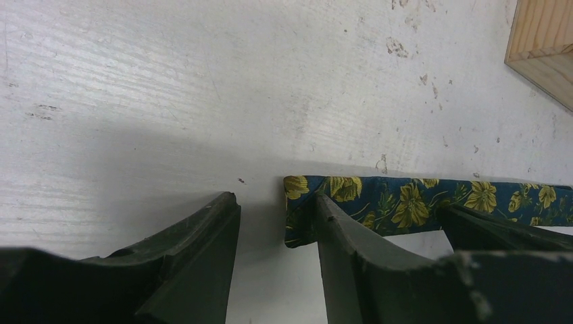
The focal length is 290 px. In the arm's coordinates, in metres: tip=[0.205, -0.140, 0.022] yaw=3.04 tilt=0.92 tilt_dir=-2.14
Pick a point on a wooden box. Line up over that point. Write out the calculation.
Wooden box: at (540, 47)
Spot straight below the gripper: (262, 194)
Offset right in the picture ≈ 0.240 m
Offset up in the picture ≈ 0.107 m
Picture right, in the arm's axes = (cos(yaw), sin(yaw)) = (cos(3.04), sin(3.04)) = (-0.995, 0.101)
Picture up, in the arm's axes = (-sin(yaw), cos(yaw)) = (-0.101, -0.995)
Move = offset right * picture right + offset up * picture up = 0.240 * (-0.995, 0.101) + 0.107 * (-0.101, -0.995) = (-0.250, -0.082) m
Goal = tip + move = (0.205, -0.140) + (-0.250, -0.082) = (-0.045, -0.222) m
Length of the move = sqrt((-0.250)^2 + (-0.082)^2) = 0.263 m
Lined up before the move (within 0.02 m)? 0.263 >= 0.02, so no
